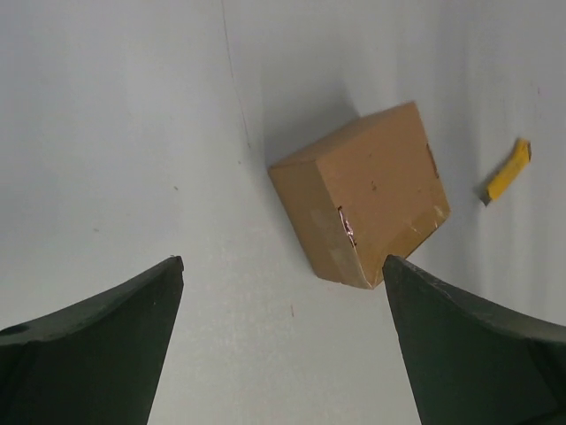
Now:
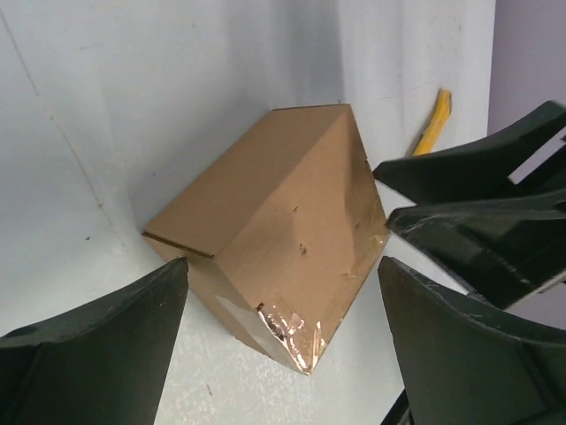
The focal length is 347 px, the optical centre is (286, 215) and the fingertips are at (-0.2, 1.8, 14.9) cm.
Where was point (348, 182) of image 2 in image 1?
[410, 154]
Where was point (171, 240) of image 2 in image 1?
[286, 164]
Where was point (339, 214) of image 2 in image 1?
[403, 175]
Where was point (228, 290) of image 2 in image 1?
[320, 193]
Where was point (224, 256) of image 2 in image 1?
[320, 160]
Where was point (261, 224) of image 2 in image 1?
[345, 152]
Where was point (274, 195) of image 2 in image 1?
[356, 138]
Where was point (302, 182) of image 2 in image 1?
[375, 139]
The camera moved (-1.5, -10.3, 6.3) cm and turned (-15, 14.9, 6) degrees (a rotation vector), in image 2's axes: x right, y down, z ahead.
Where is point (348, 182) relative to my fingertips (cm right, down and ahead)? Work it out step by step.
In image 1: (410, 154)
Lens distortion: small
With the camera's turn undone = (410, 154) rotated by (15, -14.9, -6) degrees = (309, 51)
Shift in y = 51 - 182 = -131 px
Pixels from centre = 51 - 215 = -164 px
Depth = (focal length * move down - pixels from centre * move ahead) / shift = (347 * (-10.3) - (-164) * 6.3) / (-131) = (-3574.1 - (-1033.2)) / (-131) = -2540.9 / (-131) = 19.4 cm
Right of the camera = (x - centre x) * depth / focal length = (348 - 286) * 19.4 / 347 = 3.5 cm
Down from the camera = (y - centre y) * depth / focal length = (182 - 215) * 19.4 / 347 = -1.8 cm
Offset = (right, down, depth) - fingertips = (3.5, -1.8, 19.4) - (-0.2, 1.8, 14.9) = (3.7, -3.6, 4.5) cm
Would closing now pinch that exact spot? no
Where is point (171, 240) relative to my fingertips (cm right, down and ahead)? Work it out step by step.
In image 1: (286, 164)
Lens distortion: small
With the camera's turn undone = (286, 164) rotated by (15, -14.9, -6) degrees = (178, 66)
Shift in y = 66 - 240 = -174 px
Pixels from centre = 66 - 215 = -149 px
Depth = (focal length * move down - pixels from centre * move ahead) / shift = (347 * (-10.3) - (-149) * 6.3) / (-174) = (-3574.1 - (-938.7)) / (-174) = -2635.4 / (-174) = 15.1 cm
Right of the camera = (x - centre x) * depth / focal length = (171 - 286) * 15.1 / 347 = -5.0 cm
Down from the camera = (y - centre y) * depth / focal length = (240 - 215) * 15.1 / 347 = 1.1 cm
Offset = (right, down, depth) - fingertips = (-5.0, 1.1, 15.1) - (-0.2, 1.8, 14.9) = (-4.8, -0.7, 0.2) cm
Would closing now pinch that exact spot? maybe
